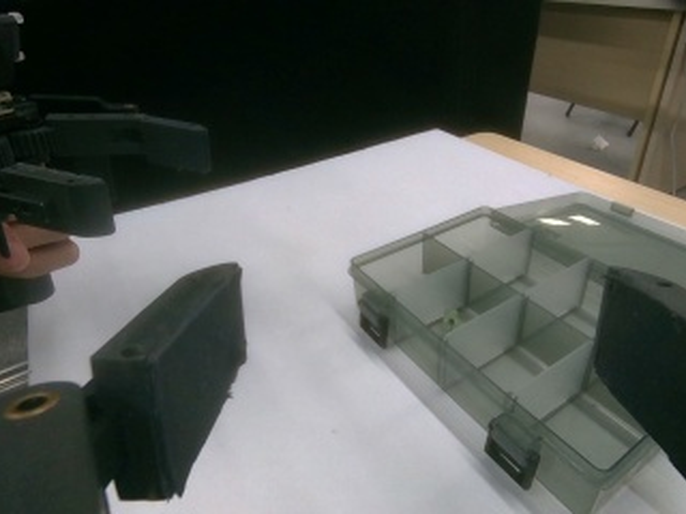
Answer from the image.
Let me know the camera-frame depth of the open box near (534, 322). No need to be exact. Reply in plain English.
About 269 mm from the camera.
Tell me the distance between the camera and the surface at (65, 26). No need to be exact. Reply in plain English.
It's roughly 552 mm from the lens.
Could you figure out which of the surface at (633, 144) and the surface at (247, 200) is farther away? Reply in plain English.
I'd go with the surface at (633, 144).
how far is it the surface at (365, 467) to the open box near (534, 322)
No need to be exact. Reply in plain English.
Looks like 128 mm.
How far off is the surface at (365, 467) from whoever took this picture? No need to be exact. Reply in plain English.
It's 234 mm away.
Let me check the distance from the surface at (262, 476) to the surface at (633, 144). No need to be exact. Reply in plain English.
It's about 2569 mm.
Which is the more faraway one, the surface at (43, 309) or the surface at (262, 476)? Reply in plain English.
It would be the surface at (43, 309).
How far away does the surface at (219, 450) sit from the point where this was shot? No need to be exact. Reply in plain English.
Close to 252 mm.
